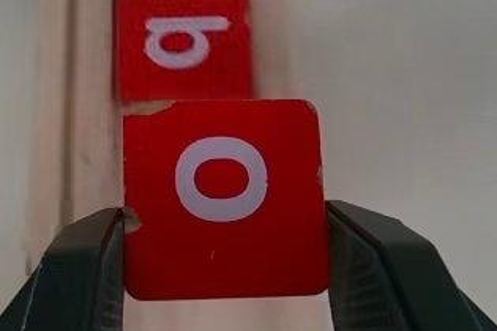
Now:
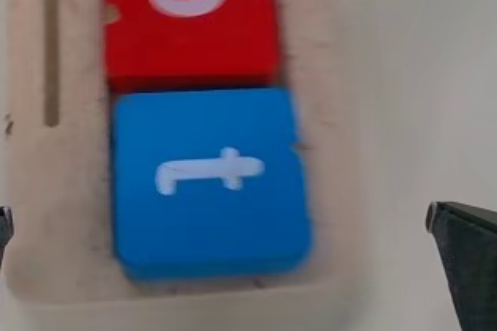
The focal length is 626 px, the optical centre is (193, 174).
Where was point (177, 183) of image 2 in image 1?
moved
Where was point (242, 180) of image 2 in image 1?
moved
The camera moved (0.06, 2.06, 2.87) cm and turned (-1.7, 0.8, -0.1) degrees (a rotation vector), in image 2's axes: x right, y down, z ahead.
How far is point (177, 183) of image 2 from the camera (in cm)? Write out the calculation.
In image 1: it moved, so can't triangulate
Estimated depth ≈ 9.7 cm
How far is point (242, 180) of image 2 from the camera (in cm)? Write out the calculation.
In image 1: it moved, so can't triangulate
Estimated depth ≈ 9.8 cm
